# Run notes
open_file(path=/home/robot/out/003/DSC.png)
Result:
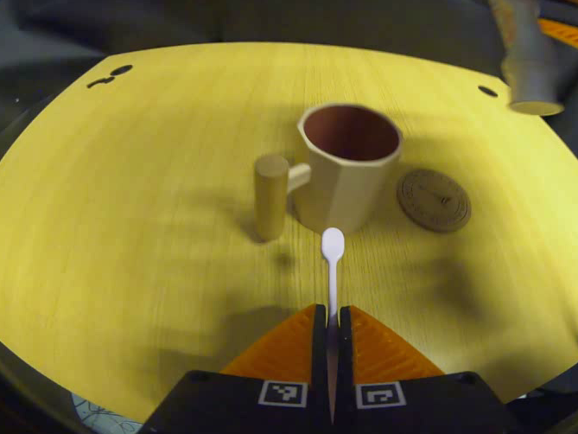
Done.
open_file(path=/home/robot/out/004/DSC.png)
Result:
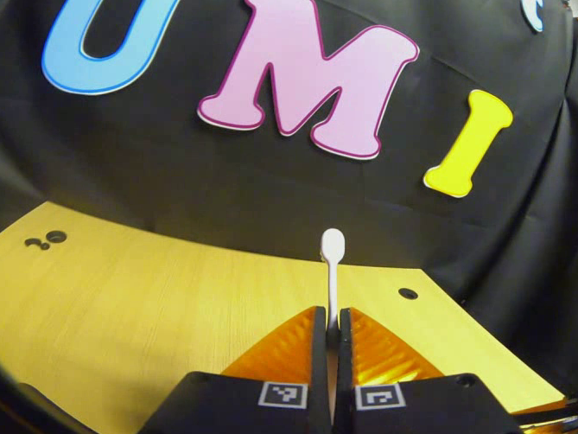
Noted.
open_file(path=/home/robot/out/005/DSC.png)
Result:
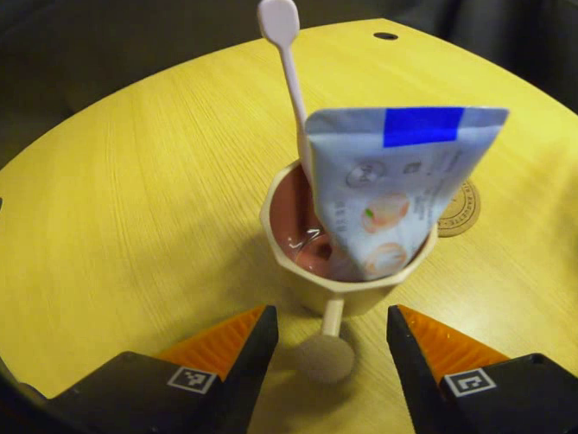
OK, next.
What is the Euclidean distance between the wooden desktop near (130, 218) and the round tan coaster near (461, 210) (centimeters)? 30.0
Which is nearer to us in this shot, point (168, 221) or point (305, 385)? point (305, 385)
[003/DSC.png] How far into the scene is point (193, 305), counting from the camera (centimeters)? 20.3
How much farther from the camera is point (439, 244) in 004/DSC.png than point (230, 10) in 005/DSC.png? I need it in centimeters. 33.6
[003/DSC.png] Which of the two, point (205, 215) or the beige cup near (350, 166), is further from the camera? point (205, 215)
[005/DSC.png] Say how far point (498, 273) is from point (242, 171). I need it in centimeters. 24.7
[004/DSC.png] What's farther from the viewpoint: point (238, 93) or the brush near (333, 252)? point (238, 93)
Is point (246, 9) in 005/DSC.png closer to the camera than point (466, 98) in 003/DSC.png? Yes.
